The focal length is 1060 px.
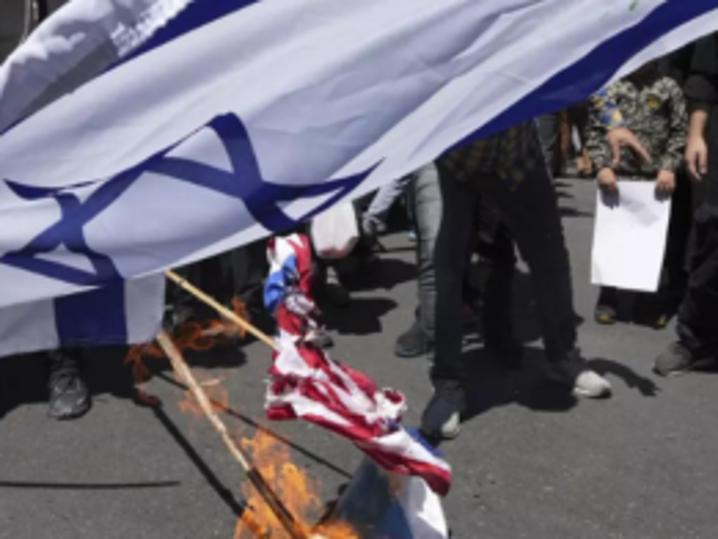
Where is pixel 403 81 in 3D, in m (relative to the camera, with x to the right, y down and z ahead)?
(0.08, -0.35, 1.95)

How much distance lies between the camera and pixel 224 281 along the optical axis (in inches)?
213

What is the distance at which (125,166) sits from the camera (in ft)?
5.98

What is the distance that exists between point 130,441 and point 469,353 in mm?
1925

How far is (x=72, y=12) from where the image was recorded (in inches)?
52.5

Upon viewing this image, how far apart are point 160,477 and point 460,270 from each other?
142cm

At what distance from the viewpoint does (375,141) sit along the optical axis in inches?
79.6

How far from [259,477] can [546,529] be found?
1.03m

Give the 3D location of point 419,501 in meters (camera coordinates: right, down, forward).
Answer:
(0.14, 0.56, 2.59)

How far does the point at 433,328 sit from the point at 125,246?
2302mm

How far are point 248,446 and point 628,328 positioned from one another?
2692mm

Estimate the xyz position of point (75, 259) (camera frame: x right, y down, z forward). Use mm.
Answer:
(-531, -18, 1950)

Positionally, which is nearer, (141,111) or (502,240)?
(141,111)

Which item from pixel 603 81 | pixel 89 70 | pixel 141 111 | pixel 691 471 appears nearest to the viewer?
pixel 89 70

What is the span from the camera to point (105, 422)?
3.99 meters

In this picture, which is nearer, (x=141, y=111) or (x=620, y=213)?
(x=141, y=111)

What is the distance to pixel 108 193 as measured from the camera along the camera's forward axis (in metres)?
1.87

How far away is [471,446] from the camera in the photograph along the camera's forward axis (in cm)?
382

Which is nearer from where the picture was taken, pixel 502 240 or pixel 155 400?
pixel 155 400

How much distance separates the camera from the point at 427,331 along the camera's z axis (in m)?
4.39

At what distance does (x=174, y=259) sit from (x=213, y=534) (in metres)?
1.25

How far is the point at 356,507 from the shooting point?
2559 millimetres

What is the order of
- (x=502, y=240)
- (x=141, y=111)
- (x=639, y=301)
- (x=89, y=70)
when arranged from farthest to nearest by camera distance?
(x=639, y=301) > (x=502, y=240) > (x=141, y=111) > (x=89, y=70)
